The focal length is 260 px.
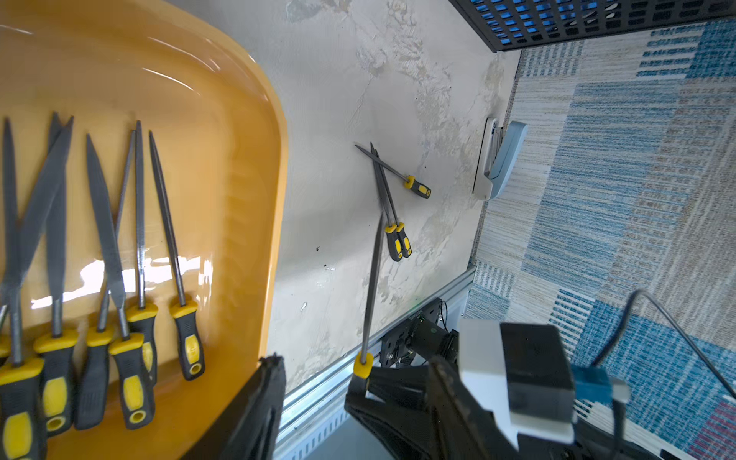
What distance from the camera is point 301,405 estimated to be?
1.112 ft

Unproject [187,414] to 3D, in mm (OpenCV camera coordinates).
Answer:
(-123, 130, 186)

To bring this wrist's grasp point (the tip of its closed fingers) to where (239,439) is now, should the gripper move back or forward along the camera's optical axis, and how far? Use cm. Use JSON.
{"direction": "back", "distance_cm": 3.6}

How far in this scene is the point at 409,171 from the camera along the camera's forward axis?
0.374m

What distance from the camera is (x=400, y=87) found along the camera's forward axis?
316mm

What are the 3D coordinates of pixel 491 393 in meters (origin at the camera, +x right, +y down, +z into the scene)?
(0.066, 0.078, 0.126)

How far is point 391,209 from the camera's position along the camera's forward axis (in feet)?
1.197

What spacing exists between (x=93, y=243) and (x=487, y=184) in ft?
1.939

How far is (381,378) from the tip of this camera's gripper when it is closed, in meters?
0.128

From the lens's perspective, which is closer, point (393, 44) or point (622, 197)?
point (393, 44)

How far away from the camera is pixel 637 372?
1.714ft

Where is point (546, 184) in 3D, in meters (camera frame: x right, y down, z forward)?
(0.444, -0.089, 0.606)

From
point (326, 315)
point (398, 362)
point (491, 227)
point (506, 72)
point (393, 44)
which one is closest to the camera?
point (393, 44)

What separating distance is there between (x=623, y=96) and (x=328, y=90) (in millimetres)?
623

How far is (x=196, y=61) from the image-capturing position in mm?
146

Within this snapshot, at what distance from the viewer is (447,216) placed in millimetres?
507

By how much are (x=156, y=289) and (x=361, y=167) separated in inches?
8.53

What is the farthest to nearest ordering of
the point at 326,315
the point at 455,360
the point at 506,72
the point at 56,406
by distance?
1. the point at 506,72
2. the point at 455,360
3. the point at 326,315
4. the point at 56,406

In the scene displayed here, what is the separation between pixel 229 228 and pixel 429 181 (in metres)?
0.319

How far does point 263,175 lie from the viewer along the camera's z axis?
0.174 meters

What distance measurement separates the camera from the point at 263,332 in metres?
0.181

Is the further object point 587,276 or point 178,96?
point 587,276

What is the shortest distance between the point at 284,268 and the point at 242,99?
0.151 m

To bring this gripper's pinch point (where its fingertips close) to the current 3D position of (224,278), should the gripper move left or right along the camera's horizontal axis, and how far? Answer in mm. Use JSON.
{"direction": "left", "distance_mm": 107}

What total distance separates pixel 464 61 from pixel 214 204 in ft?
1.362

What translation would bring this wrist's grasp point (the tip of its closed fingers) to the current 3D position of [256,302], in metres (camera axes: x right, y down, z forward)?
(-0.073, 0.002, 0.090)
